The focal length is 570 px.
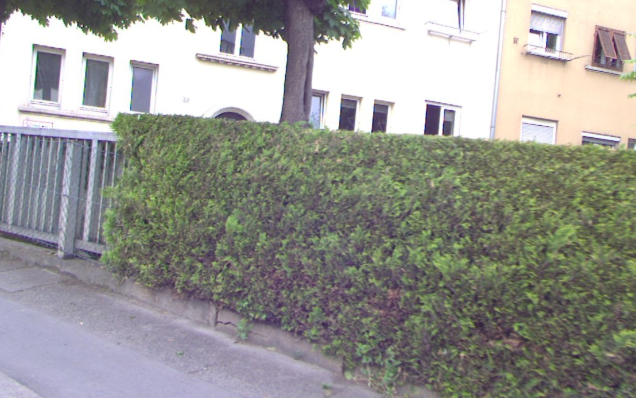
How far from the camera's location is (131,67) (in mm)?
11577

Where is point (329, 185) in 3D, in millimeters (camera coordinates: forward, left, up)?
(3759, -79, 86)

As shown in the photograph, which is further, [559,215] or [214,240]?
[214,240]

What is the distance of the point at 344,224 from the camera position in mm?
3673

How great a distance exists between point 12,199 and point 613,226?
5867mm

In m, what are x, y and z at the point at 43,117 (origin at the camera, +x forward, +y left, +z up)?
(10.98, 5.17, 1.49)

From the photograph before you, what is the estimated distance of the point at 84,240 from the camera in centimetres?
583

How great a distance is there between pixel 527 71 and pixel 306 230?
12.9 m

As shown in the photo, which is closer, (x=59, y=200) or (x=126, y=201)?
(x=126, y=201)

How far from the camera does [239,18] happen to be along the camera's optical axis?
4793 millimetres

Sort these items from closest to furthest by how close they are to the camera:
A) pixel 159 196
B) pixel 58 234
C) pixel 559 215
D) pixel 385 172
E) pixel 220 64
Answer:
1. pixel 559 215
2. pixel 385 172
3. pixel 159 196
4. pixel 58 234
5. pixel 220 64

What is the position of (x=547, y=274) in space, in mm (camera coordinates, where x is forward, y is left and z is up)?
(2964, -1223, -387)

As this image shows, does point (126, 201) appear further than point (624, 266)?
Yes

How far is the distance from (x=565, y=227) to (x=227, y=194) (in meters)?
2.40

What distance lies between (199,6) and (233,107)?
7.94 m

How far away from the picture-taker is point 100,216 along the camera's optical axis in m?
5.49

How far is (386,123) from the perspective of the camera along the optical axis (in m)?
14.9

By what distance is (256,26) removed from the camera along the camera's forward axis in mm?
4427

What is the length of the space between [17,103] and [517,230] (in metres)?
10.4

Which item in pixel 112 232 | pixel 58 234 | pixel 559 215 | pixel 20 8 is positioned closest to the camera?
pixel 559 215

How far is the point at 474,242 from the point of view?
3.22m

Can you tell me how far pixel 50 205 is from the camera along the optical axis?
6.06m

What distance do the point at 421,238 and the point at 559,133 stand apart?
13521 mm
